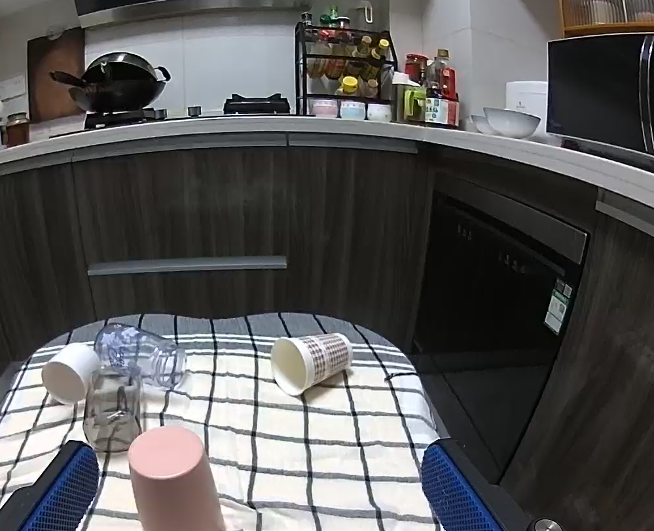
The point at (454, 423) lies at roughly 96.7 centimetres from the camera.
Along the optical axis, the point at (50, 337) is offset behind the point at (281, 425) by 65.3 centimetres.
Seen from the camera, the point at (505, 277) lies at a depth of 78.3 centimetres.
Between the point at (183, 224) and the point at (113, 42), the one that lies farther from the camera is the point at (113, 42).
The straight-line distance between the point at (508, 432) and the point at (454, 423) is 26.0 centimetres.
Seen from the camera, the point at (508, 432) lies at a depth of 72.1 centimetres.
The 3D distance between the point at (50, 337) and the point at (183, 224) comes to 61.8 centimetres.
